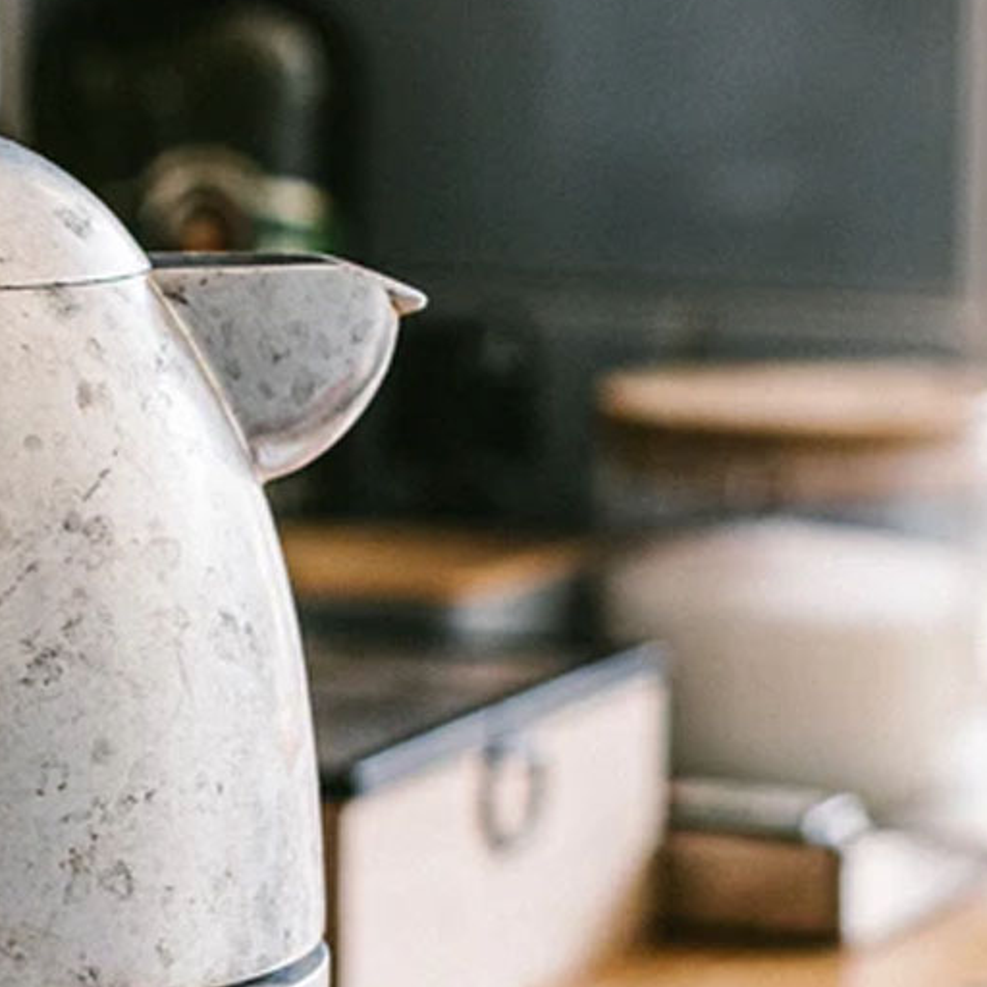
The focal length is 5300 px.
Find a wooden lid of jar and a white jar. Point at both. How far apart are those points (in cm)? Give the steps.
Wooden lid of jar: pixel (810, 428), depth ≈ 115.7 cm
White jar: pixel (820, 569), depth ≈ 118.4 cm
Offset in the image plane ≈ 3.2 cm
Depth offset = 118.4 − 115.7 = 2.7 cm
Straight-line distance = √(offset in the image plane² + depth offset²) = √(3.2² + 2.7²) = 4.2 cm
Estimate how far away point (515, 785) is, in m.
1.084
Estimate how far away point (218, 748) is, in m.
0.755
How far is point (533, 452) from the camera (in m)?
1.295
